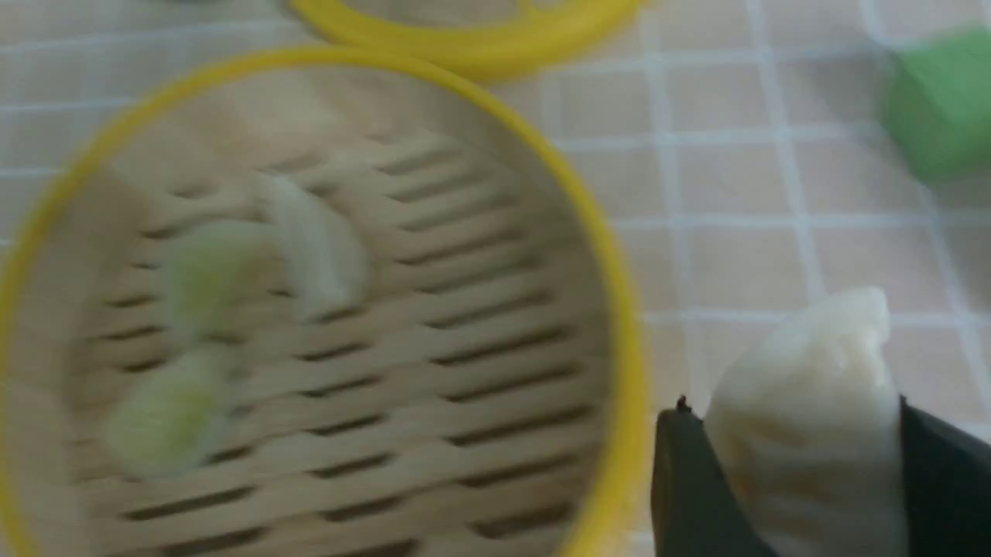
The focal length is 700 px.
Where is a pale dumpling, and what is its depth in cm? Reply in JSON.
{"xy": [163, 428], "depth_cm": 25.0}
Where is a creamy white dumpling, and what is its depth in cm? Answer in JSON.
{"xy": [318, 238], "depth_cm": 26.9}
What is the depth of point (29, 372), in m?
0.248
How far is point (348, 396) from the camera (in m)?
0.256
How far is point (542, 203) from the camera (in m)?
0.248
